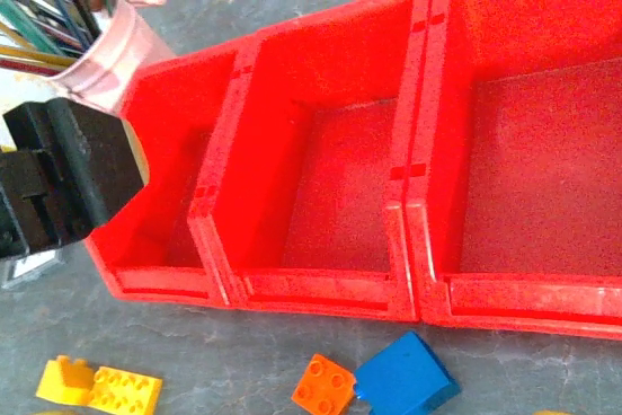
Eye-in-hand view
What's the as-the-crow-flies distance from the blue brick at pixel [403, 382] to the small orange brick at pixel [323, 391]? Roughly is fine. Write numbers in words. Two inches.
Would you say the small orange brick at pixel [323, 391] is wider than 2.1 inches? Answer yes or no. No.
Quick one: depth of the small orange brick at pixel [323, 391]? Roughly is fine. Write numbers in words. Ten inches.
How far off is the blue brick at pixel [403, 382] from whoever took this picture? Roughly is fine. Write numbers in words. Eight inches.
